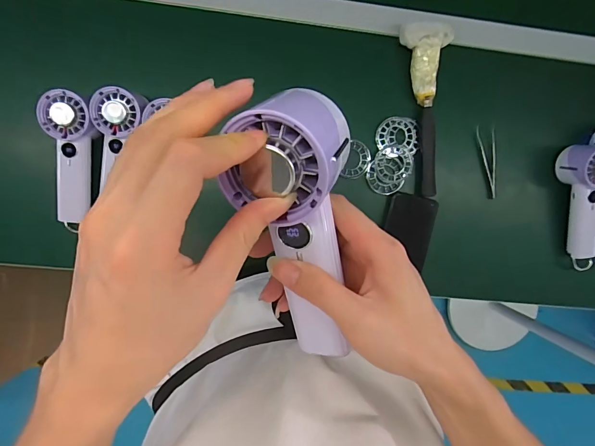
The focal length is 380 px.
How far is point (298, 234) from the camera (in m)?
0.205
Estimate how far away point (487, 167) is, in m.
0.592
